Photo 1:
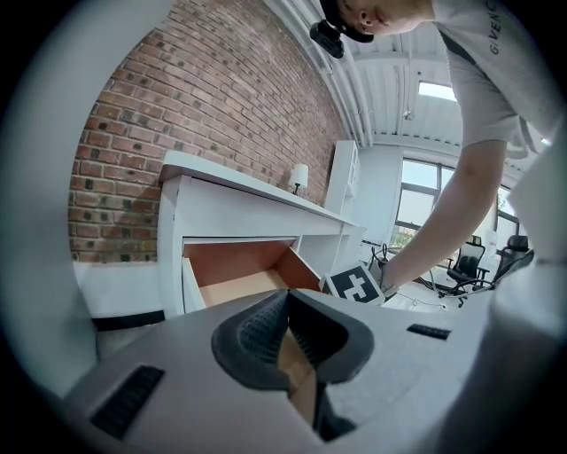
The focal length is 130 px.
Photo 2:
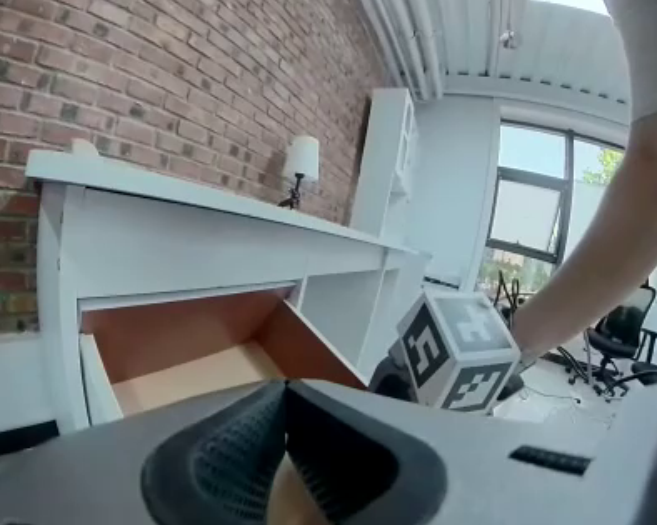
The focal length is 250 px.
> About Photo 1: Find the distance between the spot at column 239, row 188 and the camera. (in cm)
Around 18.3 centimetres
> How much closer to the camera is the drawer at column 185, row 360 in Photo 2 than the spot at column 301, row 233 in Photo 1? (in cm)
11.3 centimetres
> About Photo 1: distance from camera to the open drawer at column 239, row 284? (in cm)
Around 30.2 centimetres
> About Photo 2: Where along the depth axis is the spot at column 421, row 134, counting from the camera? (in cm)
Around 272.4 centimetres
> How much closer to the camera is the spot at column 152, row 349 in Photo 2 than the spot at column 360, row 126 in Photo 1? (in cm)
164.0 centimetres
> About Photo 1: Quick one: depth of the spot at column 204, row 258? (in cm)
Around 20.1 centimetres
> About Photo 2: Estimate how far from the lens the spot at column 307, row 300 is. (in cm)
Around 97.1 centimetres
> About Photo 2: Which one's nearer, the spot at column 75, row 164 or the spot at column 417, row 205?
The spot at column 75, row 164
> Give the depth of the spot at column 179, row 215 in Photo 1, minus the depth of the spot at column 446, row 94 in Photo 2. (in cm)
-246.9 centimetres
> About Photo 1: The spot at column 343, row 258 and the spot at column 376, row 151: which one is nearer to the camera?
The spot at column 343, row 258
